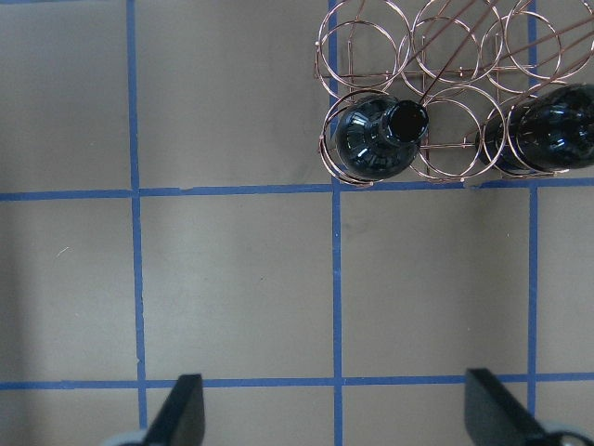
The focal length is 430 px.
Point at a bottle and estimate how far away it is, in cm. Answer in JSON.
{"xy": [380, 130], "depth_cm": 28.0}
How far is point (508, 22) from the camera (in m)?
0.473
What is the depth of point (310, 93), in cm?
51.5
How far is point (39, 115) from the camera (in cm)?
52.1
